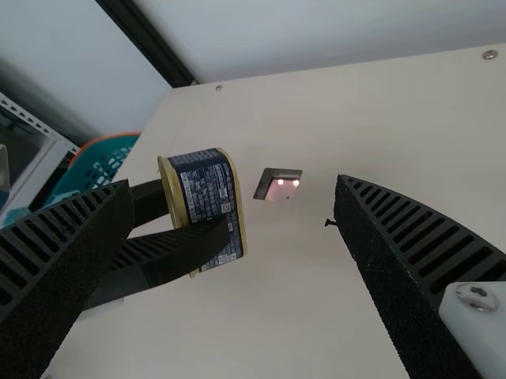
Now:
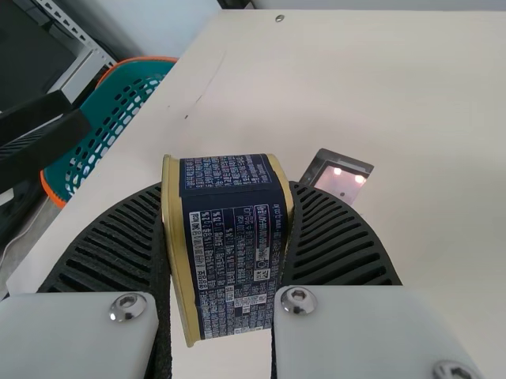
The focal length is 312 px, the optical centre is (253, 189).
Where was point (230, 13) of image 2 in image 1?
[179, 90]
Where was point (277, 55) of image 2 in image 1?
[222, 113]
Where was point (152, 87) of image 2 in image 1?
[119, 159]
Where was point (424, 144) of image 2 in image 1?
[331, 150]
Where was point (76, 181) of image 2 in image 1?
hidden
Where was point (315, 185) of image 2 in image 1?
[266, 196]
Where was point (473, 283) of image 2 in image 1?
hidden
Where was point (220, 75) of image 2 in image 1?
[181, 135]
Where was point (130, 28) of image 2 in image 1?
[91, 116]
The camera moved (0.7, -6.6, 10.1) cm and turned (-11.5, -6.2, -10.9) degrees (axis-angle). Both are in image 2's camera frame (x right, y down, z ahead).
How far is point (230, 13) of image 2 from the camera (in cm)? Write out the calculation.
Same point in image 1: (179, 90)
Lens distortion: small
Corrected for the turn = (179, 90) rotated by (11.5, 6.2, 10.9) degrees = (236, 8)
Parallax in x = 236 - 230 = 6 px, too small to triangulate
Depth ≈ 54.5 cm
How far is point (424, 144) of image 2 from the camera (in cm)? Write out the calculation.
Same point in image 1: (331, 150)
Lens distortion: small
Corrected for the turn = (331, 150) rotated by (11.5, 6.2, 10.9) degrees = (385, 102)
Parallax in y = 102 - 144 = -42 px
Pixels from centre = 102 - 189 = -87 px
Depth = (focal length × move down - pixels from centre × move ahead) / parallax = (312 × (-6.6) - (-87) × 10.1) / (-42) = (-2059.2 - (-878.7)) / (-42) = -1180.5 / (-42) = 28.1 cm
